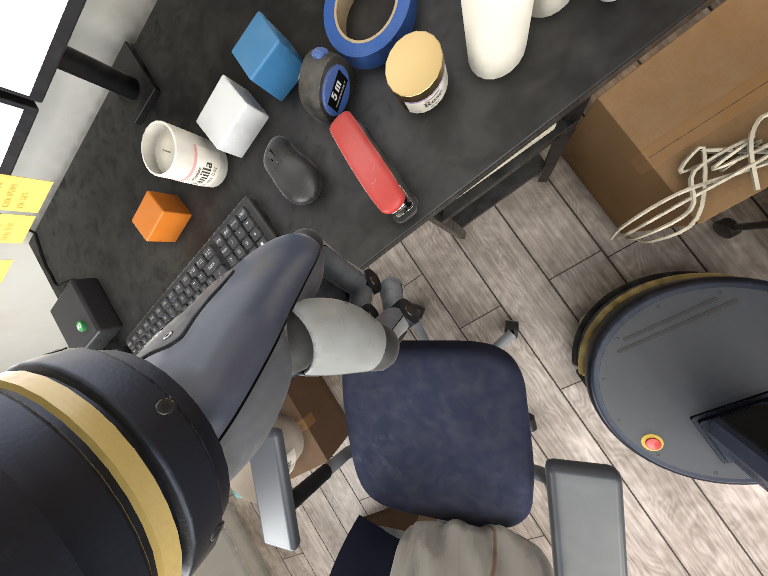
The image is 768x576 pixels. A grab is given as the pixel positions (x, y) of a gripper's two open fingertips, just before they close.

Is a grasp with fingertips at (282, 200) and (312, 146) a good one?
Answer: Yes

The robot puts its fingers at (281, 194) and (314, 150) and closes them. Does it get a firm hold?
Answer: Yes

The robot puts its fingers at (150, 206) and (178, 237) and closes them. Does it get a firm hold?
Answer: Yes

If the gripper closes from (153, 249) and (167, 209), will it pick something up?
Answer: No

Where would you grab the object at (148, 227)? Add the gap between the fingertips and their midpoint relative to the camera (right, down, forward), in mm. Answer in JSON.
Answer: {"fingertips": [[167, 191], [167, 243]], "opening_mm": 90, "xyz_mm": [-380, -122, 502]}

